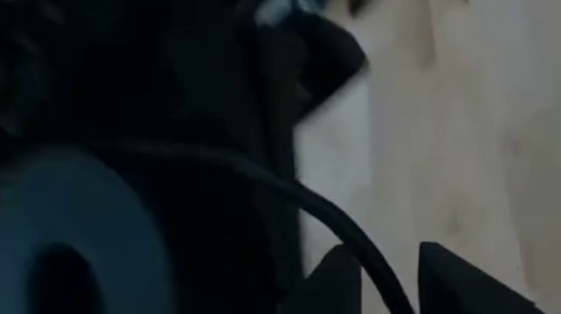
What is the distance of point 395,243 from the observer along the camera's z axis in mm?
403

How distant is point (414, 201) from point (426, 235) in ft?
0.110

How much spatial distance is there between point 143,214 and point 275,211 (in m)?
0.030

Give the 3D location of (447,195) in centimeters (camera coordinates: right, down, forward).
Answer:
(12.8, 3.0, 37.4)

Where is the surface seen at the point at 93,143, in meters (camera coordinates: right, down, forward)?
(-0.044, -0.003, 0.128)

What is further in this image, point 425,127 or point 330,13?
point 330,13

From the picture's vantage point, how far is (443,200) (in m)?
0.374

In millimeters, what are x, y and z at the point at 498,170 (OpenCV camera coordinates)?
(155, 10, 341)

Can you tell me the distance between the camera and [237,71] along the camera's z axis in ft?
0.431

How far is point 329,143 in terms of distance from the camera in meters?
0.528

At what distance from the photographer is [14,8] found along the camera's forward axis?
12.8 centimetres

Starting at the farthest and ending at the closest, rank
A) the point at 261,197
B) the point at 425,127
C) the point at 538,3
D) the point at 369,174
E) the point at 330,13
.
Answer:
the point at 330,13
the point at 369,174
the point at 425,127
the point at 538,3
the point at 261,197

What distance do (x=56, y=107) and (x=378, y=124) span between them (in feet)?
1.208

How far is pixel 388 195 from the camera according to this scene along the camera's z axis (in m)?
0.429

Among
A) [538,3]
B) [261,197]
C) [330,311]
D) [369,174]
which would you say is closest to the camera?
[330,311]

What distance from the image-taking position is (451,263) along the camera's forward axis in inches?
3.40

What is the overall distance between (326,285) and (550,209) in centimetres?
27.3

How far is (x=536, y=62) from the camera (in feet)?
1.119

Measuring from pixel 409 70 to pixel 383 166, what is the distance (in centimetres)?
9.2

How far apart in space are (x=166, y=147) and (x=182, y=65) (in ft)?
0.067

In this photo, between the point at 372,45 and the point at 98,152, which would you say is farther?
the point at 372,45

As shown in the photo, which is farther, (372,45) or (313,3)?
(313,3)

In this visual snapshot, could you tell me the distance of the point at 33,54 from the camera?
5.25 inches
